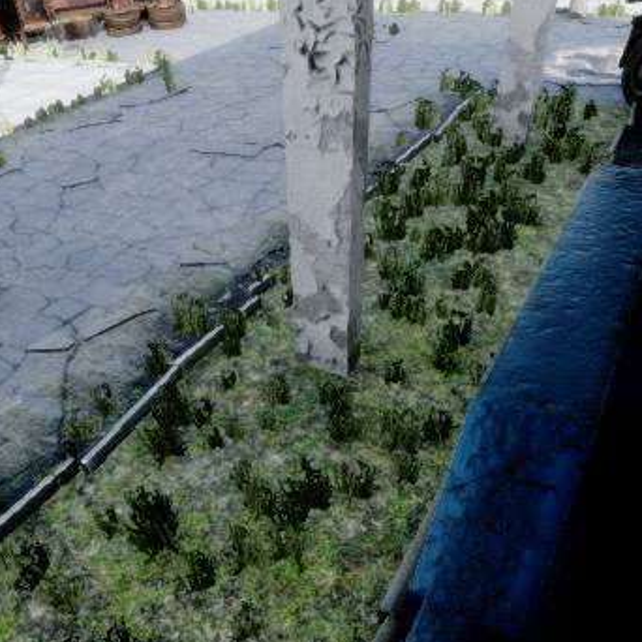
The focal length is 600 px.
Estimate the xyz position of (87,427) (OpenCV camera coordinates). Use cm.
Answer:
(-221, 100, 537)

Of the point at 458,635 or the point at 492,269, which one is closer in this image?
the point at 458,635

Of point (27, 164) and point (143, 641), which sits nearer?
point (143, 641)

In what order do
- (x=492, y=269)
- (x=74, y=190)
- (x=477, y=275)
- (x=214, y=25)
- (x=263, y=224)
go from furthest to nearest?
(x=214, y=25) → (x=74, y=190) → (x=263, y=224) → (x=492, y=269) → (x=477, y=275)

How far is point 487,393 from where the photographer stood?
1029mm

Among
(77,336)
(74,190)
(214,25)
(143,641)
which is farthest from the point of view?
(214,25)

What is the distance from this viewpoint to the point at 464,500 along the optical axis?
3.33 feet

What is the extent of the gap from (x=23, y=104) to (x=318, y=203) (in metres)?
13.3

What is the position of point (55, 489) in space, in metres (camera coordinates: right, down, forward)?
(-2.31, 1.46, 4.87)

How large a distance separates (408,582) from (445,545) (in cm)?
352

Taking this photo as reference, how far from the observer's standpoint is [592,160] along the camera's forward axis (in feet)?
35.1

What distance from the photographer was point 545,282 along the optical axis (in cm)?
131

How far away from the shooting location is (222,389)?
602 cm

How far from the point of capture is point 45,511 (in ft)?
15.5

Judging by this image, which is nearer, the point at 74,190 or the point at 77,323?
the point at 77,323

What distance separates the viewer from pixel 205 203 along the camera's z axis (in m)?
9.81

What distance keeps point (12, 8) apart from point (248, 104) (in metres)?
12.2

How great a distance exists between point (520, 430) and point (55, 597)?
162 inches

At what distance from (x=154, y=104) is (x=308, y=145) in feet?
36.2

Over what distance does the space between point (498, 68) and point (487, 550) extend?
1642cm

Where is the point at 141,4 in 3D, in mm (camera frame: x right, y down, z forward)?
(-6518, -11183, 22235)

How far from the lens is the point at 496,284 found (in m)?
7.29

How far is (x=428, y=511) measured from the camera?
4611 mm
